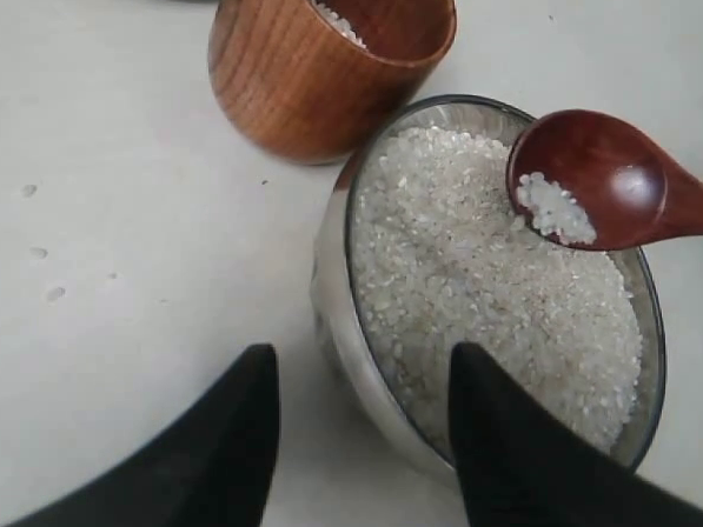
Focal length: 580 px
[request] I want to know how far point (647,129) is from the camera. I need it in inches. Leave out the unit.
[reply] 15.6
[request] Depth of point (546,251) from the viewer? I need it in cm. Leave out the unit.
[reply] 22.2
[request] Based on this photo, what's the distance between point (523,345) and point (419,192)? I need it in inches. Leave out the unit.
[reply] 2.5
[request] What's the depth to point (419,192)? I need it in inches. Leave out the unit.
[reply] 8.2
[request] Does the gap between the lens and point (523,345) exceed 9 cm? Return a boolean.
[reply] true
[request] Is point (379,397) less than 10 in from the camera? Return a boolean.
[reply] true
